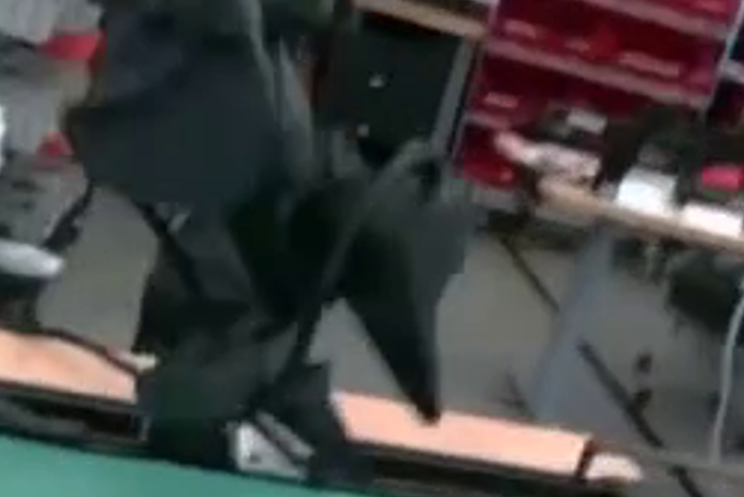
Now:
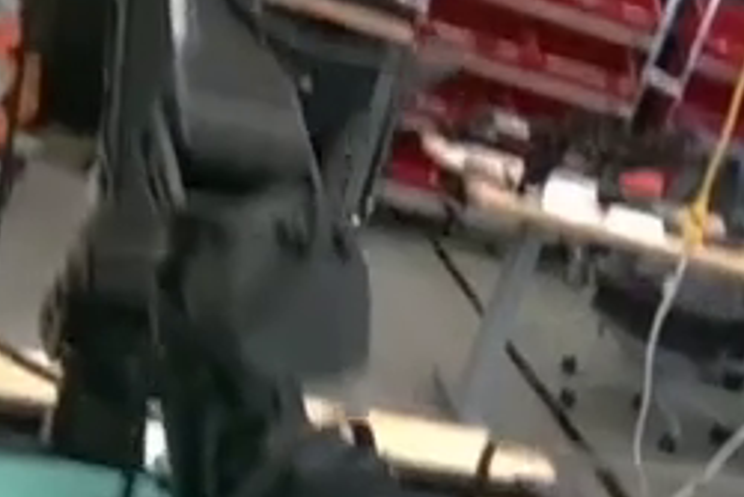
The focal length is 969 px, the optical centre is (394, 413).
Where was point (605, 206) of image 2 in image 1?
[682, 202]
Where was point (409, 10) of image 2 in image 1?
[479, 8]
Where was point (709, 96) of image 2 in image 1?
out of view
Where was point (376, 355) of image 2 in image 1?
[445, 355]
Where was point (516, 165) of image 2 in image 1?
[591, 161]
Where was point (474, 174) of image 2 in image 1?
[548, 170]
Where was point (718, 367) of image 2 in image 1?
out of view
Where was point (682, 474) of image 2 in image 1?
out of view
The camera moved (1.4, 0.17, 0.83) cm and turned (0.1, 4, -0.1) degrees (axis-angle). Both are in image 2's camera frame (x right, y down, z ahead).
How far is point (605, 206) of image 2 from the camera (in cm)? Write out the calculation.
Match in image 1: (682, 202)
Lens distortion: small
With the camera's turn undone = (682, 202) rotated by (-0.1, -4, 0.1) degrees = (610, 208)
Parallax in x = 610 - 605 = 5 px, too small to triangulate
Depth by eye ≈ 256.7 cm
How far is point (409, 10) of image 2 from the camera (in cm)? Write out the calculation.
Match in image 1: (479, 8)
Lens distortion: small
With the camera's turn undone = (479, 8) rotated by (-0.1, -4, 0.1) degrees = (412, 12)
Parallax in x = 412 - 409 = 3 px, too small to triangulate
Depth by eye ≈ 414.4 cm
